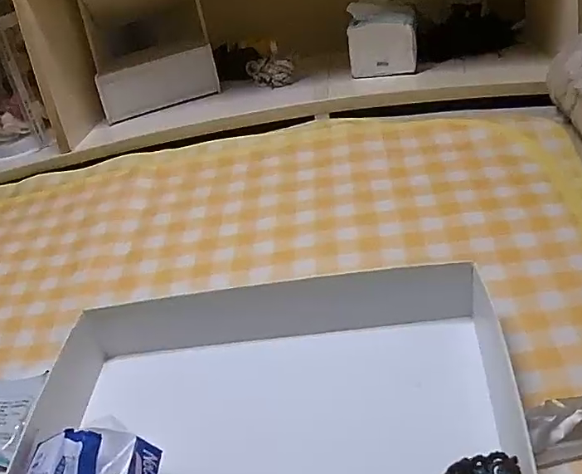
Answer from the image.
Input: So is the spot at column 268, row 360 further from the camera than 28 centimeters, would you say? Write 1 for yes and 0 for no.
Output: 1
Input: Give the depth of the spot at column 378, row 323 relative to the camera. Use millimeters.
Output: approx. 462 millimeters
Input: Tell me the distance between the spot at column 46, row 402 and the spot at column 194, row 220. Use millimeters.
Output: approx. 280 millimeters
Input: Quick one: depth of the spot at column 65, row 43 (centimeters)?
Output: approx. 81.5 centimeters
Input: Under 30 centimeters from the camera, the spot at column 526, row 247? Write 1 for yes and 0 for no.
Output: 0
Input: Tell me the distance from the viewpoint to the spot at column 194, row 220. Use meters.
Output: approx. 0.646 meters
